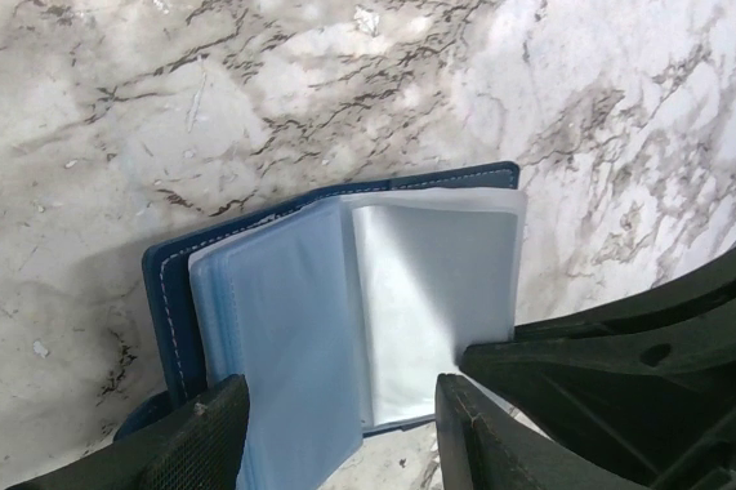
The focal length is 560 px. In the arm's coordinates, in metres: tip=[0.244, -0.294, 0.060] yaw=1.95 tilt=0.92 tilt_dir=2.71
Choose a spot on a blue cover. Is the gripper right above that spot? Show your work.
Blue cover: at (277, 315)
Spot straight below the gripper: (284, 361)
Gap right in the image ≈ -0.002 m
Gap up in the image ≈ 0.015 m
Image right, in the arm's axes = (cos(yaw), sin(yaw)) = (cos(1.95), sin(1.95)) = (-0.370, 0.929)
Image up, in the arm's axes = (-sin(yaw), cos(yaw)) = (-0.929, -0.370)
Move = gap right × image right + gap up × image up = -0.002 × (-0.370, 0.929) + 0.015 × (-0.929, -0.370) = (-0.013, -0.007) m
Goal = tip + move = (0.244, -0.294) + (-0.013, -0.007) = (0.231, -0.301) m
Distance to move = √((-0.013)² + (-0.007)²) = 0.015 m
Lined up (within 0.02 m)? 0.015 < 0.02, so yes
